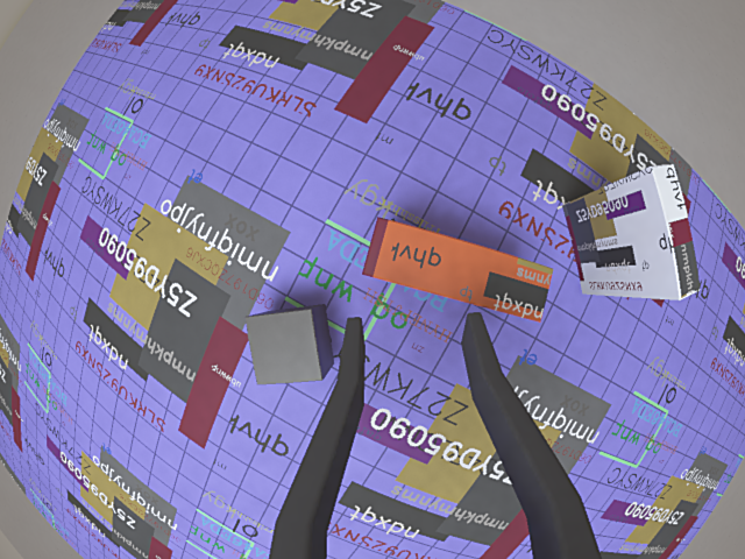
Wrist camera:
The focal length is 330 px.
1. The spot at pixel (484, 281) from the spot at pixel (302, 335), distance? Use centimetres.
10.9
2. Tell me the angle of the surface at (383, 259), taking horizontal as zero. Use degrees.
0
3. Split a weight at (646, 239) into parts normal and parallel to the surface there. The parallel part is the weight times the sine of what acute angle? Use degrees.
90
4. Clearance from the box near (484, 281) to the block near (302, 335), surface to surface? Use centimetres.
3.7
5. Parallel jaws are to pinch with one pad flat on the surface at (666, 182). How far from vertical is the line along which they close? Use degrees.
0
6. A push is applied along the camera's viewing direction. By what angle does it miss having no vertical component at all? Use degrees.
87
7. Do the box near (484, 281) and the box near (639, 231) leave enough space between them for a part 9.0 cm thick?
No.
